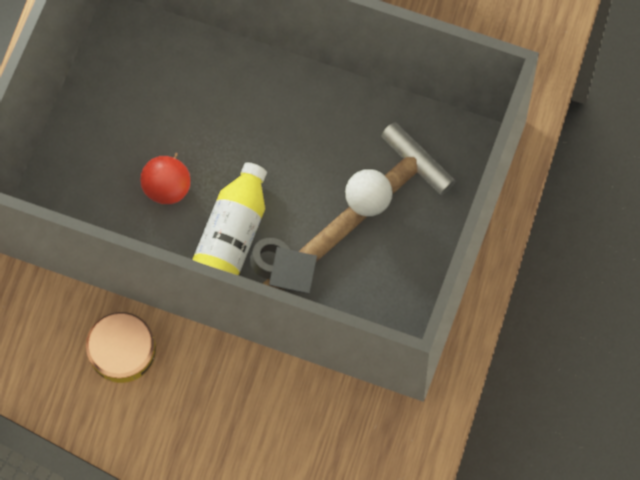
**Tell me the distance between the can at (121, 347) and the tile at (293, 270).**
0.23 meters.

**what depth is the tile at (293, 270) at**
2.70 meters.

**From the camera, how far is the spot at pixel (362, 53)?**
2.77 meters.

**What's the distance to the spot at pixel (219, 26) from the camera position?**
2.86 meters.

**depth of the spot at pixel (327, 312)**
2.51 meters.

